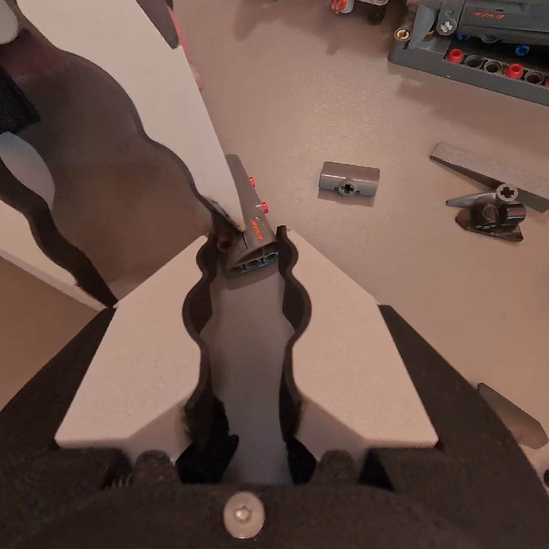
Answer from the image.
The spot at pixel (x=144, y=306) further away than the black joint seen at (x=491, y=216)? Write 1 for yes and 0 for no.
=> 0
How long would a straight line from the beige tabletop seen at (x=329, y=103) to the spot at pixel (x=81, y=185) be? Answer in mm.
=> approx 128 millimetres
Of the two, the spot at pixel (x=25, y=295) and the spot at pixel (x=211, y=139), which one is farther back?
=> The spot at pixel (x=25, y=295) sits farther back.
